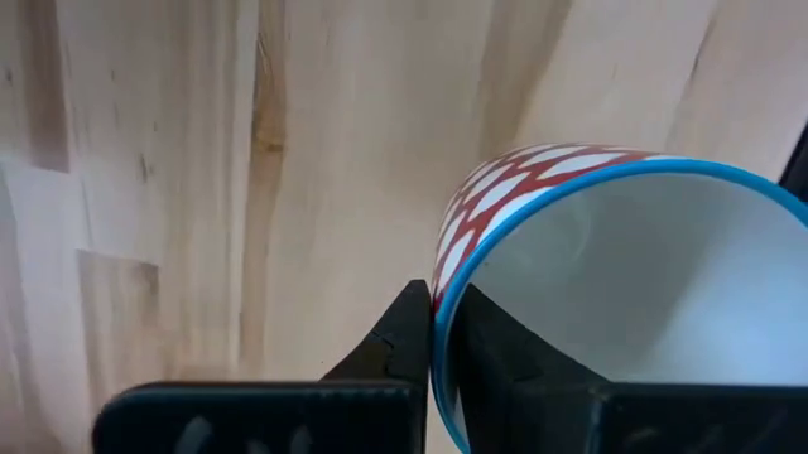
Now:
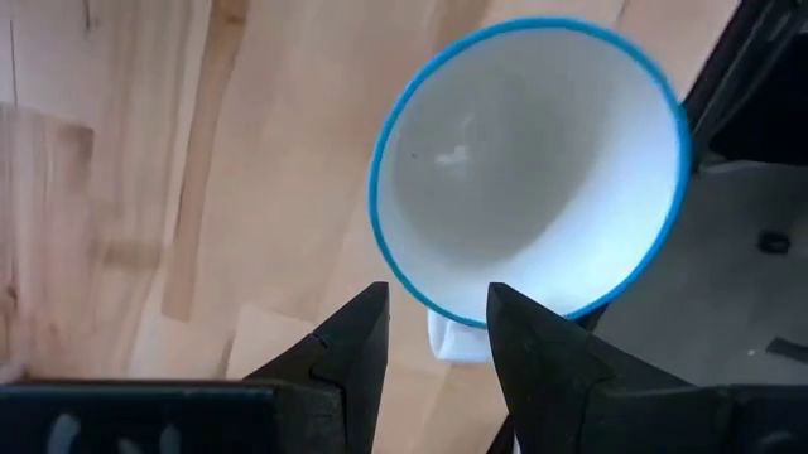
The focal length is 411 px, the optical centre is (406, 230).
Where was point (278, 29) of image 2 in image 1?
[316, 148]
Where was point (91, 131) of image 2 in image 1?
[156, 267]
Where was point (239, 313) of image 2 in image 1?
hidden
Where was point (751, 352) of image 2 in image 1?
out of view
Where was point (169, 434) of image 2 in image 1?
on the gripper
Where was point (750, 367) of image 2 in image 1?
out of view
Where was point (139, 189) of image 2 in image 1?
[203, 315]
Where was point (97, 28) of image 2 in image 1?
[152, 174]
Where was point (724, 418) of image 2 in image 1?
on the gripper
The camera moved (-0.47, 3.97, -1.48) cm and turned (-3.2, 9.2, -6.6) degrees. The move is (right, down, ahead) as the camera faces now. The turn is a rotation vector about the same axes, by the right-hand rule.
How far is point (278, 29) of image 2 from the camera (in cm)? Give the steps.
In image 1: (316, 148)
Lens distortion: small
With the camera's turn undone = (316, 148) rotated by (3.2, -9.2, 6.6) degrees = (254, 105)
Parallax in y = 105 − 29 = 76 px
Pixels from centre = 105 − 230 = -125 px
Depth = (focal length × move down − pixels from centre × move ahead) ÷ parallax = (411 × 3.97 − (-125) × (-1.48)) ÷ 76 = (1631.67 − 185) ÷ 76 = 1446.67 ÷ 76 = 19.0 cm
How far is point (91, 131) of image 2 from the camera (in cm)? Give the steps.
In image 1: (156, 267)
Lens distortion: small
With the camera's turn undone = (156, 267) rotated by (3.2, -9.2, 6.6) degrees = (54, 211)
Parallax in y = 211 − 131 = 80 px
Pixels from centre = 211 − 230 = -19 px
Depth = (focal length × move down − pixels from centre × move ahead) ÷ parallax = (411 × 3.97 − (-19) × (-1.48)) ÷ 80 = (1631.67 − 28.12) ÷ 80 = 1603.55 ÷ 80 = 20.0 cm
